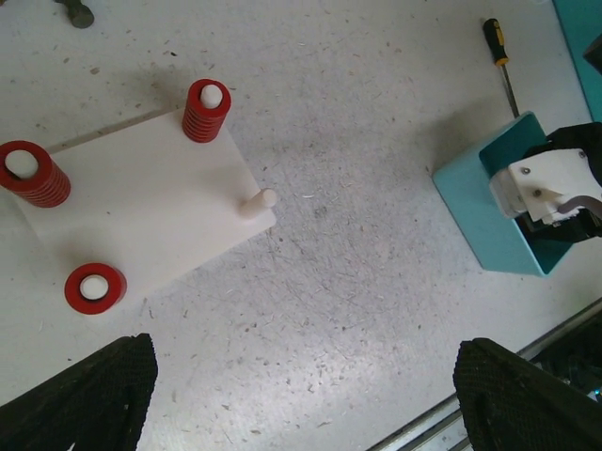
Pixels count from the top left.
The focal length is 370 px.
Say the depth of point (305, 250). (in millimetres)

336mm

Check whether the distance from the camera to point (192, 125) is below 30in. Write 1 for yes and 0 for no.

1

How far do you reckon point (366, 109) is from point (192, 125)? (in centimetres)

19.4cm

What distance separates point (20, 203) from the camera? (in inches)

9.7in

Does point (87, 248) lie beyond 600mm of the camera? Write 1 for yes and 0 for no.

0

